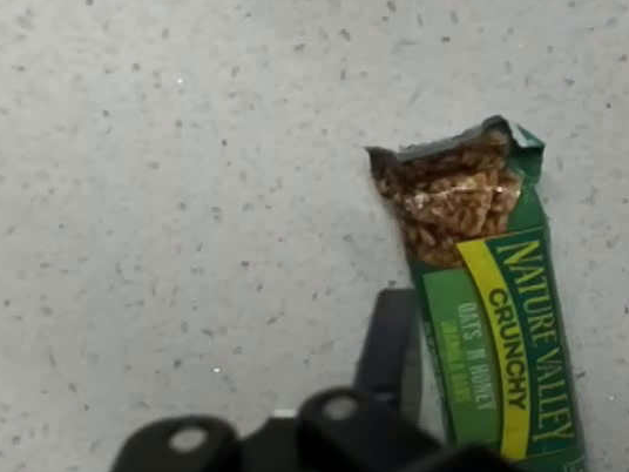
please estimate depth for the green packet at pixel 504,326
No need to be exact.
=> Around 233 mm.
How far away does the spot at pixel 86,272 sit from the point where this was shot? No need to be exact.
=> Depth: 277 mm.
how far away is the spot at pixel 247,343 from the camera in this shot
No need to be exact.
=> Roughly 273 mm from the viewpoint.
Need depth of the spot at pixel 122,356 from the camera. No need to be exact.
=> Close to 280 mm.
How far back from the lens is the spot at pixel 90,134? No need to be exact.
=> Estimated at 268 mm.
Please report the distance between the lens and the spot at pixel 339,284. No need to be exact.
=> Around 265 mm.
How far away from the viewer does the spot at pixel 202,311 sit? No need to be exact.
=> 273 mm from the camera.
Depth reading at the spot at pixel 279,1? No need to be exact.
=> 250 mm.
